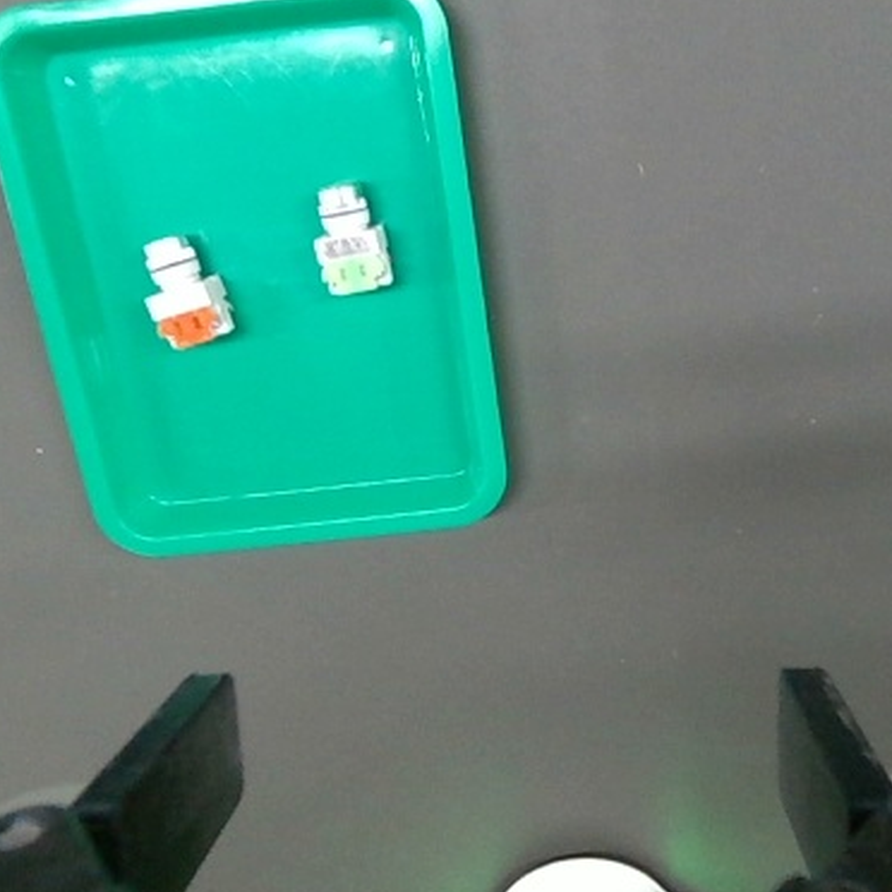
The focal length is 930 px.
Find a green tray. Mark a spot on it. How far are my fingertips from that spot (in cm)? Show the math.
Where the fingertips would meet: at (512, 733), depth ≈ 16.4 cm
Green tray: at (193, 113), depth ≈ 54.2 cm
Forward = object depth − fingertip depth = 54.2 − 16.4 = 37.8 cm
Right of the fingertips ≈ -21.1 cm
Down from the fingertips ≈ -22.0 cm
Distance = √(forward² + right² + down²) = √(37.8² + (-21.1)² + (-22.0)²) = 48.6 cm
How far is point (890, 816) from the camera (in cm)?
10.6
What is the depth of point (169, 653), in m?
0.65
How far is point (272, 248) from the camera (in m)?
0.57
